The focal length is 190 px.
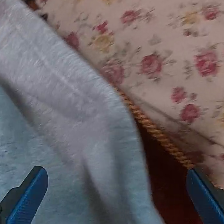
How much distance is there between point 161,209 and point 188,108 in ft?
0.411

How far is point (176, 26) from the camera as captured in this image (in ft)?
0.588

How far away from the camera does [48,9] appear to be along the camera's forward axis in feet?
0.791

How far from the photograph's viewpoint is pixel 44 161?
159 mm

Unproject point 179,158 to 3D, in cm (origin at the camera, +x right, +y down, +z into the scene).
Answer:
(8.4, 5.8, 22.2)

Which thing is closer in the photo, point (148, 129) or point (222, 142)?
point (222, 142)

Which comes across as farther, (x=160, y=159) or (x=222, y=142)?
(x=160, y=159)

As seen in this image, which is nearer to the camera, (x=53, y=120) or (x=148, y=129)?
(x=53, y=120)

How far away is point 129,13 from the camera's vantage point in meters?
0.195

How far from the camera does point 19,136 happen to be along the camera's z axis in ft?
0.509

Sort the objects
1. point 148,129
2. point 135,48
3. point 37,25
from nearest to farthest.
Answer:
point 37,25, point 135,48, point 148,129

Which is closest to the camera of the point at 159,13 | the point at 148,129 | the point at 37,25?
the point at 37,25

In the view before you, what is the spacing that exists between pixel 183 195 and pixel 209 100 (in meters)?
0.125

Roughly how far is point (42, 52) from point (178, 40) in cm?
13.7

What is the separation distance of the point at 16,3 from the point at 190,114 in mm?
226

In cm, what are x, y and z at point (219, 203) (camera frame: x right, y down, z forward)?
(5.1, 4.4, 7.2)

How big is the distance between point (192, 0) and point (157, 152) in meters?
0.182

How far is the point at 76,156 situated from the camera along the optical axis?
0.554 ft

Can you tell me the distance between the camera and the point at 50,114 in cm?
17.4

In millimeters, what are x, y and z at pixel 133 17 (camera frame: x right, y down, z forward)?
(23, -106, 195)

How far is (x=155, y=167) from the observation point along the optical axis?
0.225 metres

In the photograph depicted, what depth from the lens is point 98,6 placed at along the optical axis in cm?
20.7

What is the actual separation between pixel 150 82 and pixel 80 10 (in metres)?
0.129
